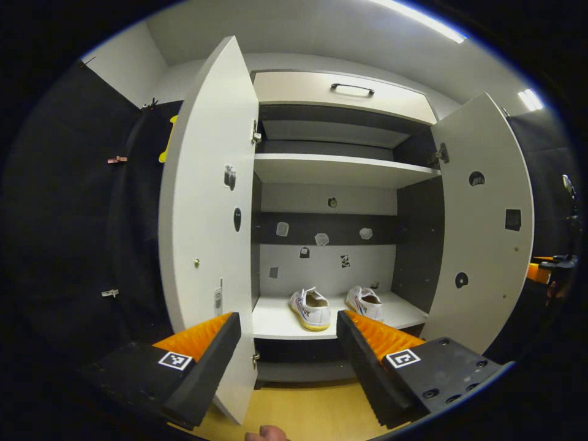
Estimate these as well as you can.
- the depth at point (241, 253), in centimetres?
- 30.7 cm
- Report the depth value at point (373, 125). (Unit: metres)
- 0.473 m
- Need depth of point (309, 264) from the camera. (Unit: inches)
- 25.6 in
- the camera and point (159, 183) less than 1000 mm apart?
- yes
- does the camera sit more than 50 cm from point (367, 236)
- yes
